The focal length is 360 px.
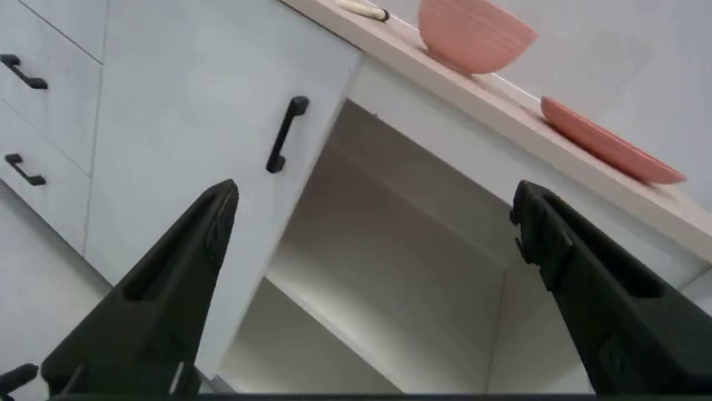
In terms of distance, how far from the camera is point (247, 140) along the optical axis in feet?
1.502

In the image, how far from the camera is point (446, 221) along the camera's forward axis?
860 millimetres

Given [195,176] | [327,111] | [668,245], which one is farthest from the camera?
[195,176]

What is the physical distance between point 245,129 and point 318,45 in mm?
148

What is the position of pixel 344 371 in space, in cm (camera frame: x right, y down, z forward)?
(-1.5, 35.5, 75.2)

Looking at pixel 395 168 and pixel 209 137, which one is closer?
pixel 209 137

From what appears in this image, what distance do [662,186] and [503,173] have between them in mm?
217

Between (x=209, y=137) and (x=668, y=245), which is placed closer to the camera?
(x=668, y=245)

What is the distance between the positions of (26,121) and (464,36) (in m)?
0.877

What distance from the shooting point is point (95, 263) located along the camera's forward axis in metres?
0.763

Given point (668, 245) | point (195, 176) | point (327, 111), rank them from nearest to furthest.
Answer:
point (668, 245)
point (327, 111)
point (195, 176)

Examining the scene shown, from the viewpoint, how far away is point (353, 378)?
746 millimetres

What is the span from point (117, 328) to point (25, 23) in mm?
871

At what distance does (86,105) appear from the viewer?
617 mm

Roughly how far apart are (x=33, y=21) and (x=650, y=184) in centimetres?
94.4

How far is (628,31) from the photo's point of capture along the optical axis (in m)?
0.662

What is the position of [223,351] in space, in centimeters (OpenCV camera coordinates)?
(-21.9, 25.8, 61.8)

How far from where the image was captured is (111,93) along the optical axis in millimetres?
570

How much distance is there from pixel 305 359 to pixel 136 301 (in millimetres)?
734

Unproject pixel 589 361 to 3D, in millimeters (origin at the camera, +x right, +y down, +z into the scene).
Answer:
(56, 38, 84)

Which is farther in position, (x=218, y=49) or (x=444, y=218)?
(x=444, y=218)

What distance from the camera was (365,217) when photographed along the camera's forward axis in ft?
2.435

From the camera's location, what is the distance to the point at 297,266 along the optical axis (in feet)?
1.860
